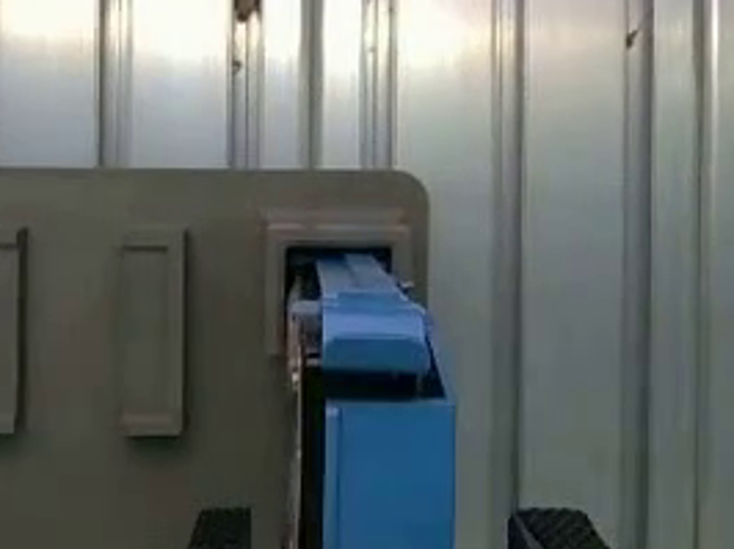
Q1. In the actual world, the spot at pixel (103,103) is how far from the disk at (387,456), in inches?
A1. 7.4in

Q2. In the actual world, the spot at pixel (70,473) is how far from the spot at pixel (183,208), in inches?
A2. 3.3in

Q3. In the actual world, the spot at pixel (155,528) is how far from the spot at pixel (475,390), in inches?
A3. 4.1in

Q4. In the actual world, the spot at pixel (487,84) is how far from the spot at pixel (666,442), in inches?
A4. 4.8in

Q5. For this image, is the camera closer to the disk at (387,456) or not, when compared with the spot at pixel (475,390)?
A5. Yes

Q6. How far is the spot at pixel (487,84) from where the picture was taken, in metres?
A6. 0.332m

